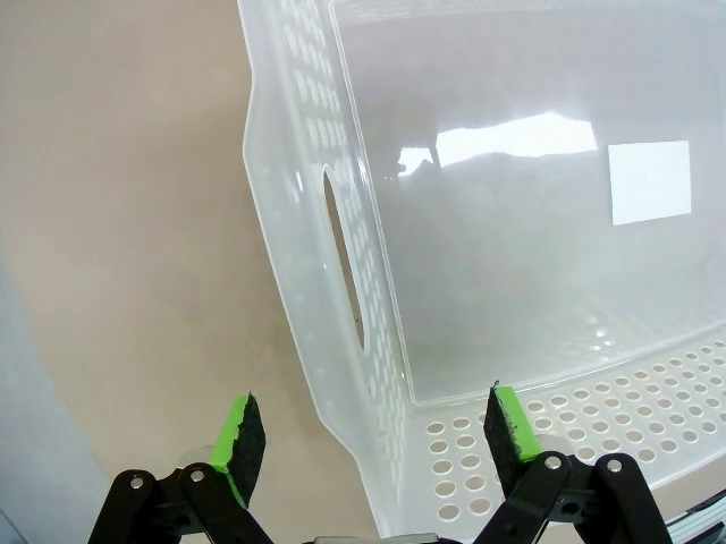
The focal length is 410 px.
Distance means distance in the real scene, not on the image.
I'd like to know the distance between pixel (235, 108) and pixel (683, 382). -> Around 24.2 centimetres.
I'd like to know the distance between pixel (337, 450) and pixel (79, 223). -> Around 17.6 centimetres.
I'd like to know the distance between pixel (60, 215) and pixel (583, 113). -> Around 24.9 centimetres.
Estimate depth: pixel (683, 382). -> Around 15.4 centimetres.
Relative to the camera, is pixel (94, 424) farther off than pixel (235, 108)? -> Yes.
